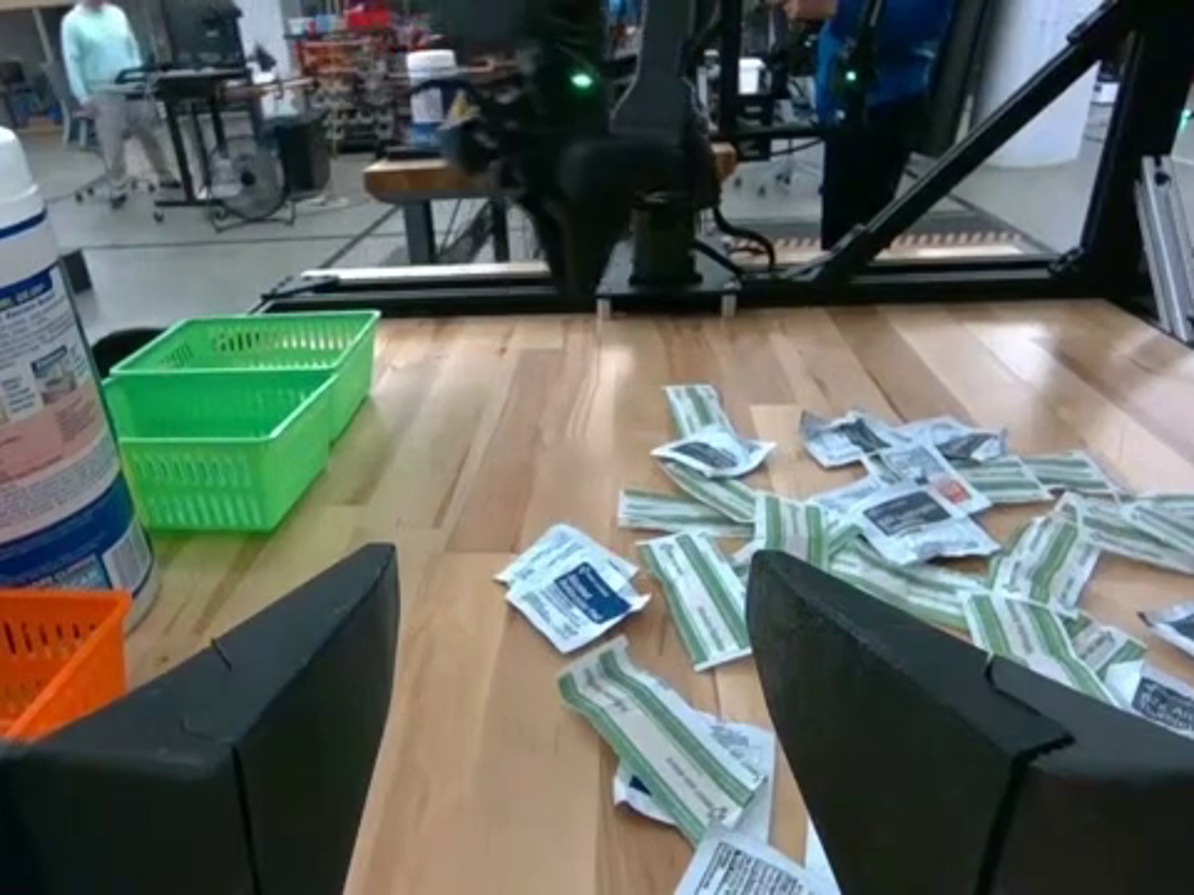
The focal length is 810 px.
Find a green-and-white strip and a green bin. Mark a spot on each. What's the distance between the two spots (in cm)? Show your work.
Green-and-white strip: at (635, 709), depth ≈ 30.5 cm
Green bin: at (247, 411), depth ≈ 52.1 cm
Gap across the image ≈ 25.2 cm
Depth gap = 52.1 − 30.5 = 21.6 cm
Total distance = √(gap across the image² + depth gap²) = √(25.2² + 21.6²) = 33.2 cm
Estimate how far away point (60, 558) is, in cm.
32.9
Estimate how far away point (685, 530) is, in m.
0.416
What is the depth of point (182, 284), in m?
3.468
